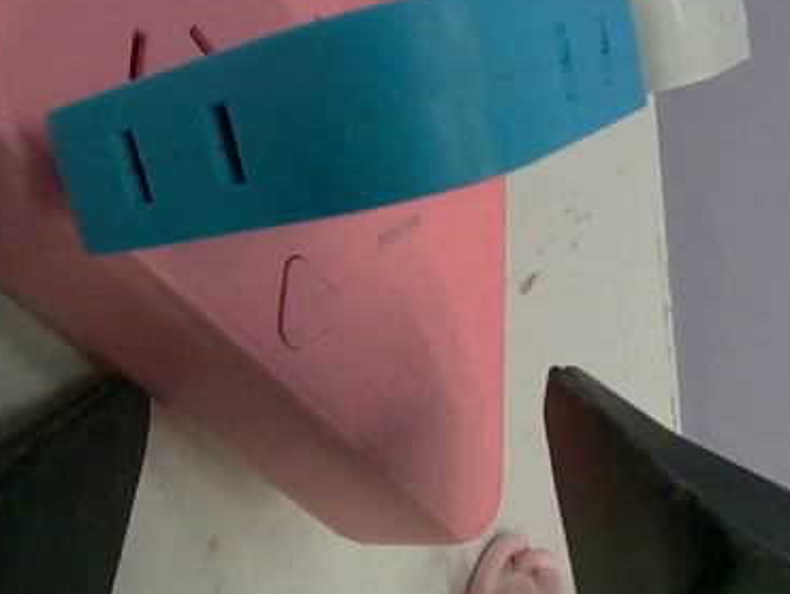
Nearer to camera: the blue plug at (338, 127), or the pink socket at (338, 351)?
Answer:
blue plug
